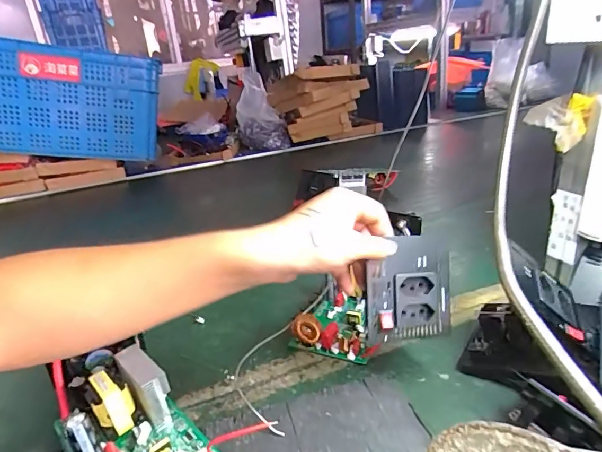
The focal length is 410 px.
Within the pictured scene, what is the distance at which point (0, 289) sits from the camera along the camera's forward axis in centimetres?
31.0

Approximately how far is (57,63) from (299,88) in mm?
741

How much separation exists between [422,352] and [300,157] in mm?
1126

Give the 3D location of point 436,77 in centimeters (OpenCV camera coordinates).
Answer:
(63.9, -70.1, 194.3)

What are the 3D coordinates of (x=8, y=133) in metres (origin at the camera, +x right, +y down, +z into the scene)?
(-0.863, -0.271, 1.230)

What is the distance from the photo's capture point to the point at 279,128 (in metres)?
1.59

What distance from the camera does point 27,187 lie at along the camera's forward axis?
130.1 centimetres

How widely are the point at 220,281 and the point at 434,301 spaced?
0.20 metres

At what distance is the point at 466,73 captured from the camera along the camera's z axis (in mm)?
1976

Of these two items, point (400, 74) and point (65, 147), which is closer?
point (65, 147)

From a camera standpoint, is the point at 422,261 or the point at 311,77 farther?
the point at 311,77

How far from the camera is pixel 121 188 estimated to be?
1445mm

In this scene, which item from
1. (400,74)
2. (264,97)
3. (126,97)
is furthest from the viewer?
(400,74)

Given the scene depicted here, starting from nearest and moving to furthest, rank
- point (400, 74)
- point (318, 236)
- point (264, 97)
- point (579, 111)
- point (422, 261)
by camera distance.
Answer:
point (318, 236) < point (422, 261) < point (579, 111) < point (264, 97) < point (400, 74)

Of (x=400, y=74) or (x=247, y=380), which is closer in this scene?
(x=247, y=380)

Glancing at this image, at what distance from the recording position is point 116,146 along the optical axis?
1.33 m

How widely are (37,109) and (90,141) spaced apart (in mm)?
161

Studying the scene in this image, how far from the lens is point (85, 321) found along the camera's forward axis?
324 millimetres

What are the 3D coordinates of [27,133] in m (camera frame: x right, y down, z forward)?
(-0.817, -0.274, 1.245)

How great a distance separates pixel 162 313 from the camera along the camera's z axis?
1.093 feet

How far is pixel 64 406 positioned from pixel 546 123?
57.6 centimetres

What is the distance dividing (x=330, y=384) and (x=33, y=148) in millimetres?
1261

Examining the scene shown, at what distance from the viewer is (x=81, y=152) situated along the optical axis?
1.31m
